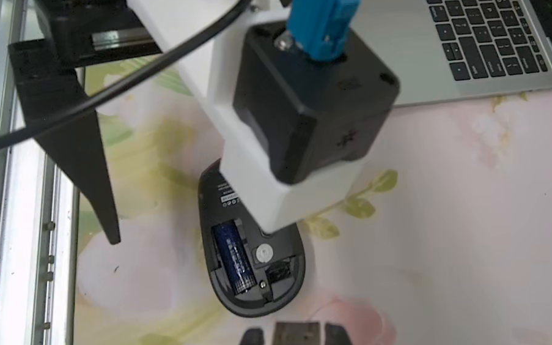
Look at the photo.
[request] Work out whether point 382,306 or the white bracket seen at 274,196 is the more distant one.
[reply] point 382,306
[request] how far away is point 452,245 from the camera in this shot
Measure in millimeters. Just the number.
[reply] 316
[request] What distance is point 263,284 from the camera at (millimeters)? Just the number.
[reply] 258
